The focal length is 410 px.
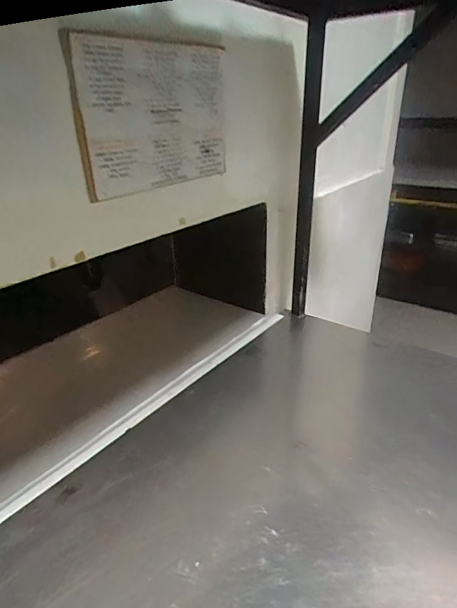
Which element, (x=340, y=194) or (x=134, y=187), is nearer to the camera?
(x=134, y=187)

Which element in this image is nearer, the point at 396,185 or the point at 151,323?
the point at 151,323

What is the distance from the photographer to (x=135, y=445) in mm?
597

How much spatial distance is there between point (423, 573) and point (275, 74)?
972mm

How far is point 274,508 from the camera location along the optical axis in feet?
1.631

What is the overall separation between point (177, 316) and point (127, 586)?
65.8cm

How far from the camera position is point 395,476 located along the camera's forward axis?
1.791 ft

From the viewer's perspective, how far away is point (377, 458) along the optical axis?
1.893ft

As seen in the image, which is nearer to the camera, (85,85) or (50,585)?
(50,585)

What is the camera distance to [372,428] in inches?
24.86

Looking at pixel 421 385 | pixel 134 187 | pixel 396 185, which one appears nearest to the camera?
pixel 134 187

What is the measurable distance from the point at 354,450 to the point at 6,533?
45.5 cm

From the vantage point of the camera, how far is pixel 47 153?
0.484 m

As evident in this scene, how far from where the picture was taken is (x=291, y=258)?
955mm

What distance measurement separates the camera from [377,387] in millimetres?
716

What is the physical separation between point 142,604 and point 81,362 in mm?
547

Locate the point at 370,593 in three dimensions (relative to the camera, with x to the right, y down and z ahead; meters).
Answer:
(0.141, 0.288, 0.409)

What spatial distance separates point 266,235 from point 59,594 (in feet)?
2.317

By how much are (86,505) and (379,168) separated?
4.424 ft

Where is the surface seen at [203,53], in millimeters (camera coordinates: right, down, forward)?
(-37, -370, 609)

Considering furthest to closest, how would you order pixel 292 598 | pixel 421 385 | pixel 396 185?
pixel 396 185
pixel 421 385
pixel 292 598

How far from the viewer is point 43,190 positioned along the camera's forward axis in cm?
50.4

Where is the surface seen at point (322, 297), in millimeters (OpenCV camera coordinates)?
(334, -24, 1467)
